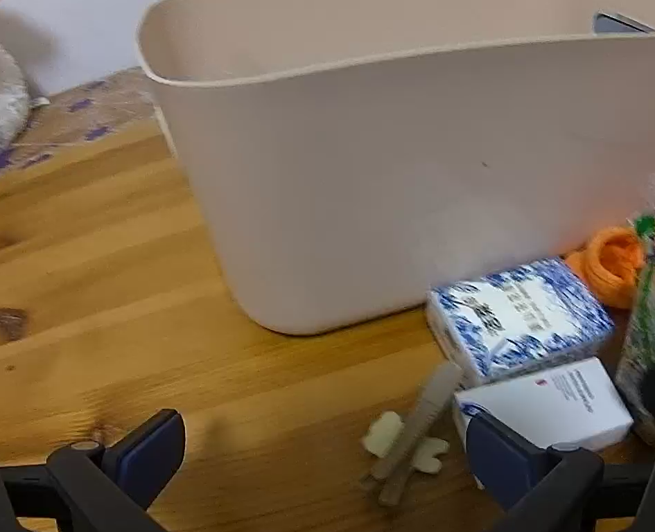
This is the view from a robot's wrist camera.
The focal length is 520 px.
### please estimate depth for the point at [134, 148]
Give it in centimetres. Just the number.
38

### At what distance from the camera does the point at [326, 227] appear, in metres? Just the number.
0.17

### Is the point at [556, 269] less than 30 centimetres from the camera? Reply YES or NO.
YES

